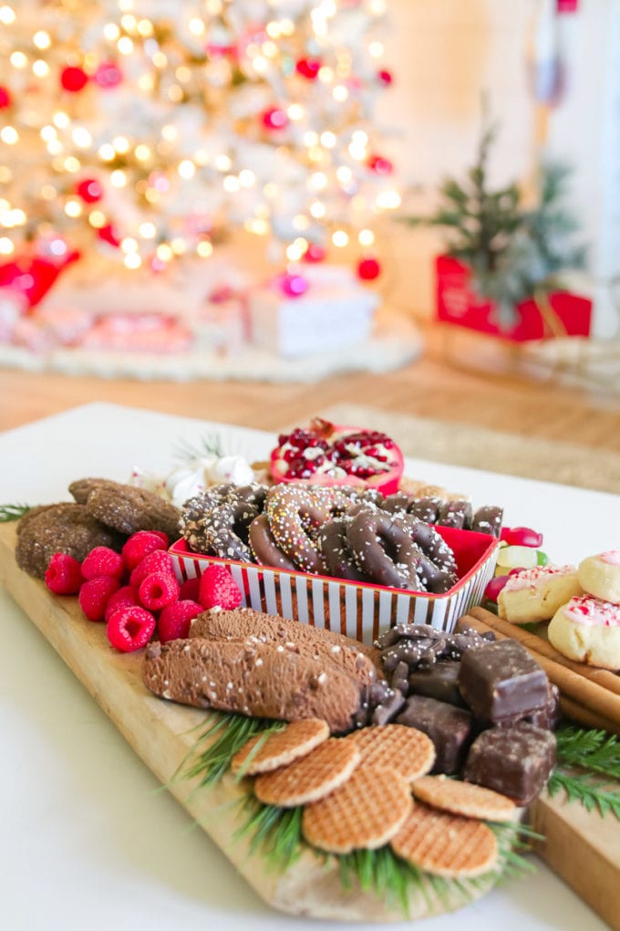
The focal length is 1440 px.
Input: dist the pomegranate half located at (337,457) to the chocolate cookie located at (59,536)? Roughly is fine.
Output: Straight line: 204 mm.
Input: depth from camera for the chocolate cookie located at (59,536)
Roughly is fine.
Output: Estimated at 823 mm.
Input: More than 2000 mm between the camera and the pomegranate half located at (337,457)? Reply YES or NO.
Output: NO
